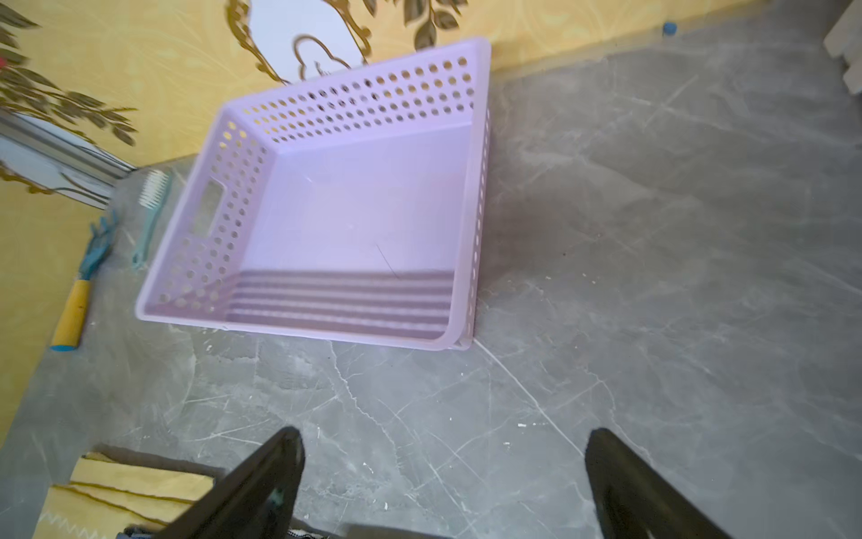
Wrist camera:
### By how much should the gripper move forward to bring its tips level with the basket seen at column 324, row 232?
28 cm

### Must the end effector translate rightward to align with the basket? Return a boolean.
false

